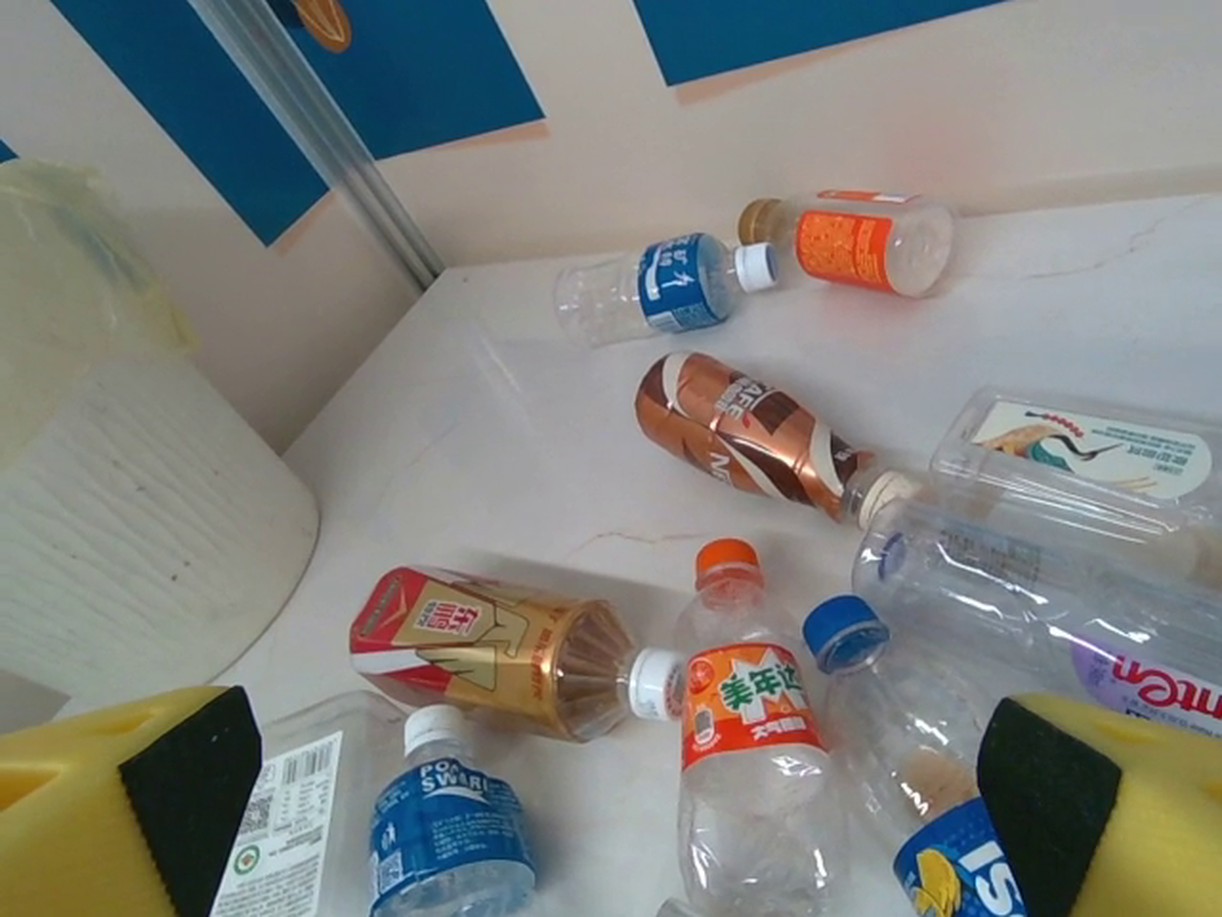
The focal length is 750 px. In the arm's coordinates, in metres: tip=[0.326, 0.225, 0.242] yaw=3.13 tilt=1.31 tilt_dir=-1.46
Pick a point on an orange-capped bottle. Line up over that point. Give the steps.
Orange-capped bottle: pixel (749, 734)
Where the gripper would land: below the picture
Error right in the picture ≈ -0.027 m
Error up in the picture ≈ 0.084 m
Picture right, in the arm's axes = (cos(yaw), sin(yaw)) = (cos(3.13), sin(3.13)) = (-1.000, 0.012)
Picture up, in the arm's axes = (-sin(yaw), cos(yaw)) = (-0.012, -1.000)
Move = error right · picture right + error up · picture up = -0.027 · (-1.000, 0.012) + 0.084 · (-0.012, -1.000) = (0.026, -0.084) m
Target = tip + move = (0.326, 0.225) + (0.026, -0.084) = (0.352, 0.141) m
Length of the move = √(0.026² + (-0.084)²) = 0.088 m
Lined up to begin with (within 0.02 m)? 0.088 ≥ 0.02, so no
